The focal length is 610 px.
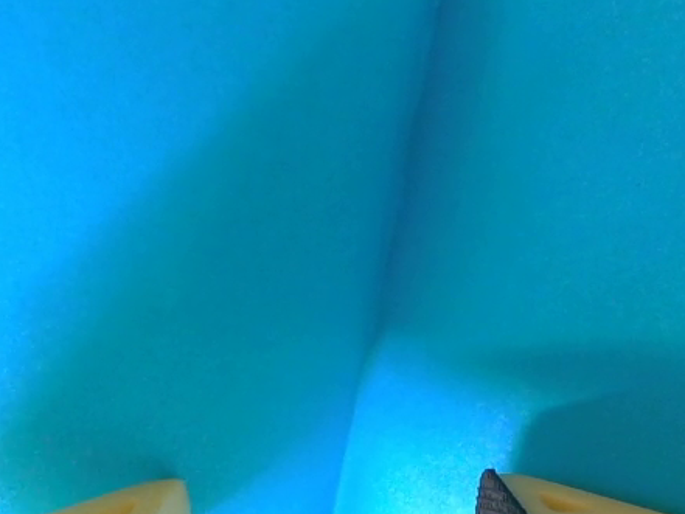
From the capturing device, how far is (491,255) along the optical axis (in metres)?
0.087

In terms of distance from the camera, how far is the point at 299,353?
92mm

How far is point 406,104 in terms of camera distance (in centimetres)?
8.9

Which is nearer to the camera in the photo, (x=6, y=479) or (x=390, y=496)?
(x=6, y=479)

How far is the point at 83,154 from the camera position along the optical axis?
0.065m

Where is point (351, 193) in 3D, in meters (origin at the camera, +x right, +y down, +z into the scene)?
(0.001, -0.009, 0.088)

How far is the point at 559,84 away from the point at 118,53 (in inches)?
2.07

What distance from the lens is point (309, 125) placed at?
0.260ft

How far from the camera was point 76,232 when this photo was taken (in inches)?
2.66

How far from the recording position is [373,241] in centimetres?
9.5

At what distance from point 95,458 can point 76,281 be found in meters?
0.025

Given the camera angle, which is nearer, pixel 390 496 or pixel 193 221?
pixel 193 221

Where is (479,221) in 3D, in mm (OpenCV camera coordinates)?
(20, -5, 87)

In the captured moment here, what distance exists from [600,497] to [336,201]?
0.175 feet

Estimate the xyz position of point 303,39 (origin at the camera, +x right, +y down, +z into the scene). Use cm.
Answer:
(-0.5, -2.6, 7.4)

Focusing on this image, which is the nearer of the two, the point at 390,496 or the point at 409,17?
the point at 409,17

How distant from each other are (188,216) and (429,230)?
0.037 metres

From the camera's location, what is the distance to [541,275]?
82 millimetres

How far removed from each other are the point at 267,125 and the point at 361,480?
0.220 ft

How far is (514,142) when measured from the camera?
0.082 metres

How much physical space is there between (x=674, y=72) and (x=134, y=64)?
5.9 cm
